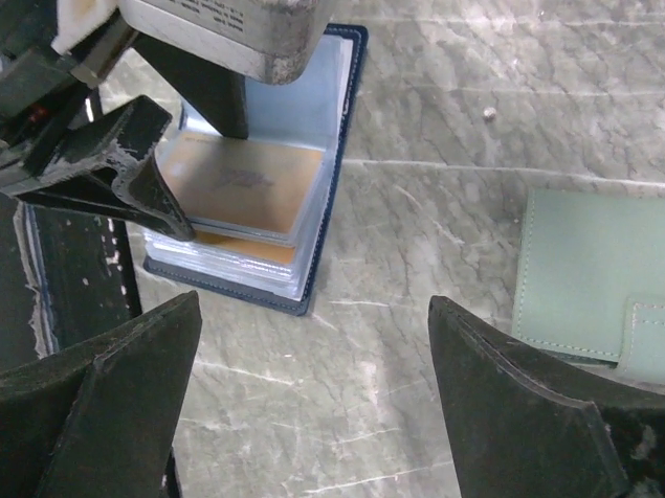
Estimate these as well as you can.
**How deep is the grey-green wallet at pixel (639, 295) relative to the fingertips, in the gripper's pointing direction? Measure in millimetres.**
22 millimetres

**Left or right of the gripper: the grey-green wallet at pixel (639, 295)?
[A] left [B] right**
B

